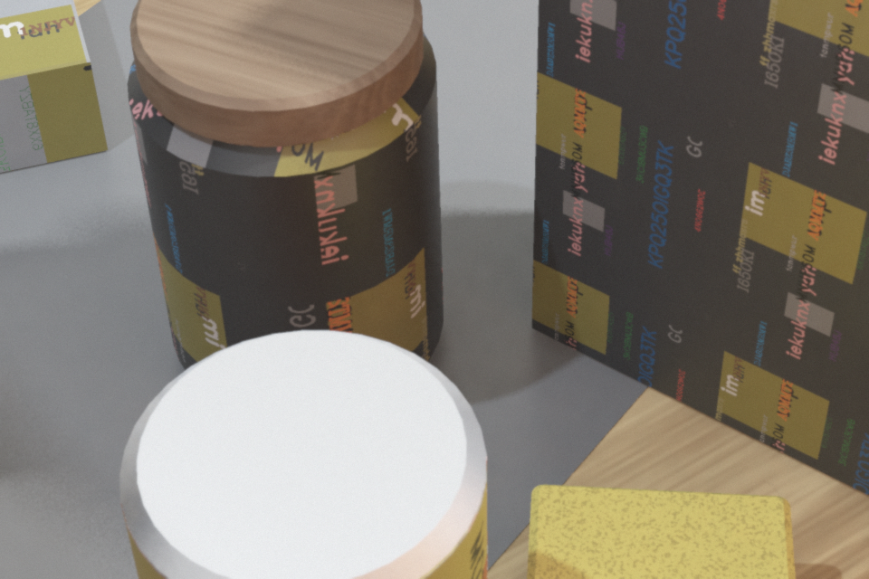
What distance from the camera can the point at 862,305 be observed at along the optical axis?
45.1 centimetres

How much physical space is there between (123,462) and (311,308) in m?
0.12

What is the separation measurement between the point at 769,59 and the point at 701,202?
0.175 feet

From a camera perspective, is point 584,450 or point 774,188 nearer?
point 774,188

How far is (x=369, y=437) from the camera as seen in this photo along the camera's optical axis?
37.0cm

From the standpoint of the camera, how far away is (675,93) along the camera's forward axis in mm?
446

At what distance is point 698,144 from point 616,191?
0.04 m

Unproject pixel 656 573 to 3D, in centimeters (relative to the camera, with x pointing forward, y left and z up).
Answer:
(44.1, -5.3, -6.8)

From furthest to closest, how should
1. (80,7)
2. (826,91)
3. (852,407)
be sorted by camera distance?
(80,7) → (852,407) → (826,91)

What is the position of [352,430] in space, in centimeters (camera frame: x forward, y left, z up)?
(37.1, 1.7, -2.8)

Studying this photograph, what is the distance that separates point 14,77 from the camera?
22.42 inches

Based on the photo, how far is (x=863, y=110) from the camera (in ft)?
1.36

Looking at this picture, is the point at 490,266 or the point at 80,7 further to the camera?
the point at 80,7

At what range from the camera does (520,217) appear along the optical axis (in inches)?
22.61

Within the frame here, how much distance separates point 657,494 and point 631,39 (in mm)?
113

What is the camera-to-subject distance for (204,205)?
45.8 cm

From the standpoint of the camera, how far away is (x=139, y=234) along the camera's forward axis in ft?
1.88

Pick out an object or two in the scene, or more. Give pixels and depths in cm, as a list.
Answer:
- jar (291,168): 44.5 cm
